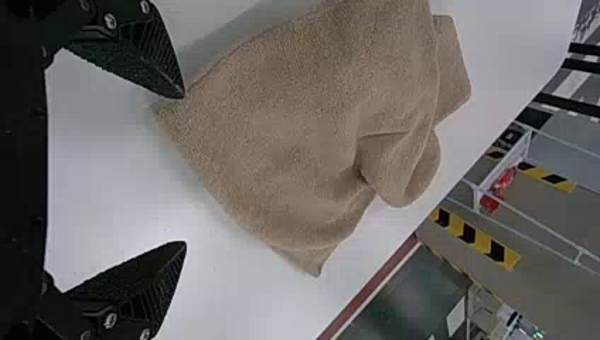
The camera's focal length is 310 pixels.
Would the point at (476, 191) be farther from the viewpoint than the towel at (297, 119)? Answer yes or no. yes
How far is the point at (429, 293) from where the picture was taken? Close to 416.1 centimetres.
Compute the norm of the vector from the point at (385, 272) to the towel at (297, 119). It's about 284.6 centimetres.
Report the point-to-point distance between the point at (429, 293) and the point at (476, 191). approx 287.3 centimetres
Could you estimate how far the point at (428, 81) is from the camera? The camera is 36.2 centimetres from the point at (428, 81).
